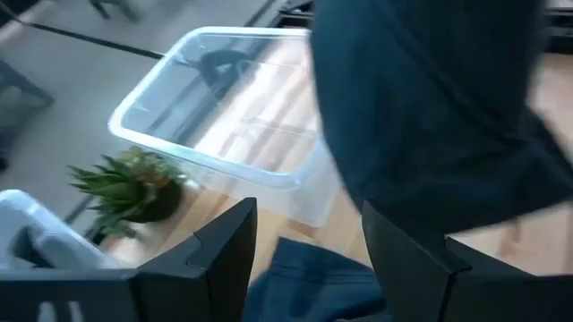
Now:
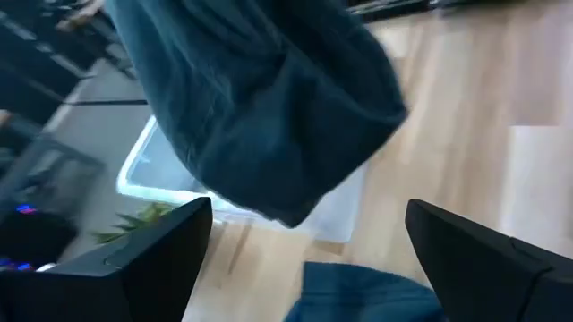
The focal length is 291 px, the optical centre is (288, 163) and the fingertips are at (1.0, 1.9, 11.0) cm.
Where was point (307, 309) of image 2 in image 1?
[275, 278]
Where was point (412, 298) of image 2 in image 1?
[366, 283]
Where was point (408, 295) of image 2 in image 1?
[363, 280]
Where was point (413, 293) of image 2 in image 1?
[367, 279]
